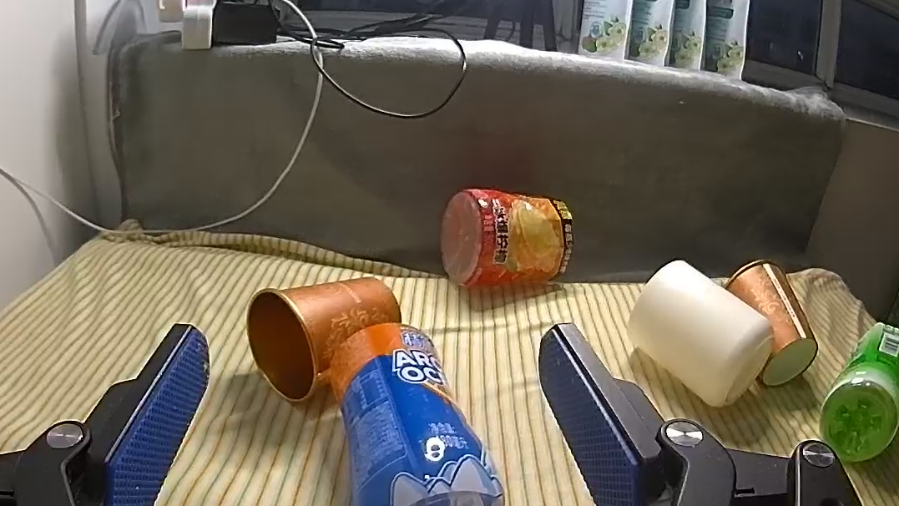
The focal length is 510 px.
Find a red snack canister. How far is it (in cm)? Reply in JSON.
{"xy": [497, 238], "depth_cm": 40.2}
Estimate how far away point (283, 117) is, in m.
0.48
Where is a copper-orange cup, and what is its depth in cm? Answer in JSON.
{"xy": [761, 284], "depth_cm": 31.3}
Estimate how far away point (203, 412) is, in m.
0.29
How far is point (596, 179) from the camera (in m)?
0.48
